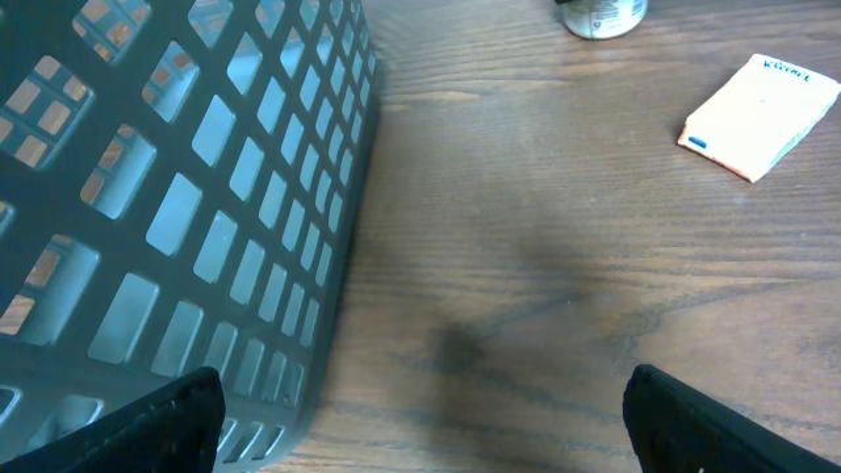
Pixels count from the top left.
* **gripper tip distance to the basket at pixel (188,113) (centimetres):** 11.3
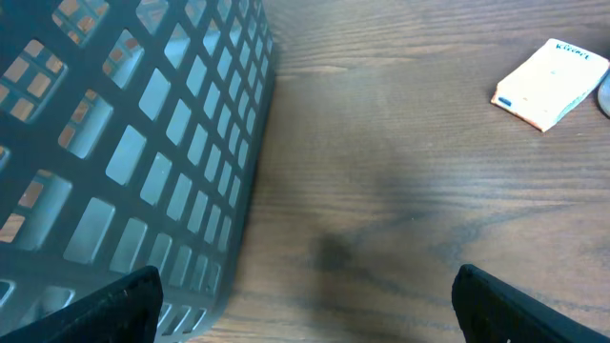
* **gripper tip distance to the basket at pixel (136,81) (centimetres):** 11.3
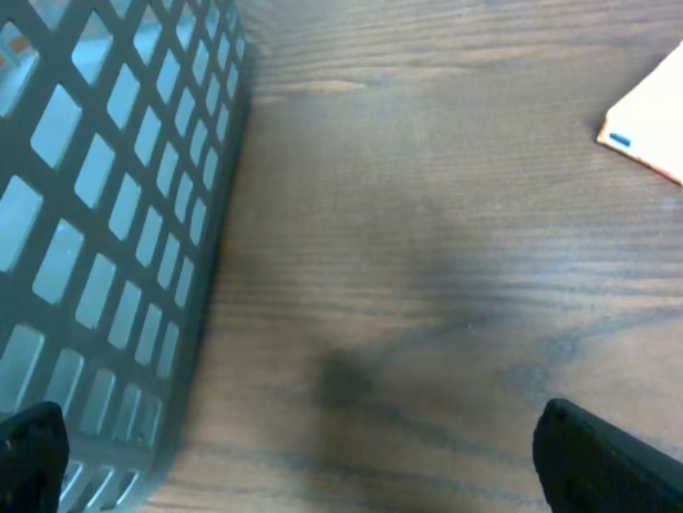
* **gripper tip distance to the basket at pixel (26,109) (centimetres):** 11.2
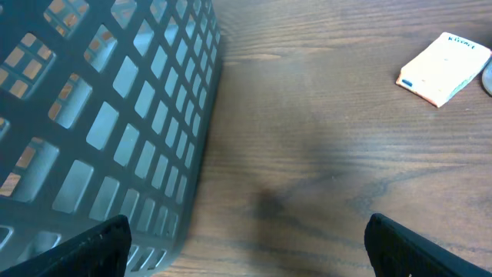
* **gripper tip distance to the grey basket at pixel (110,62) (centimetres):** 11.2
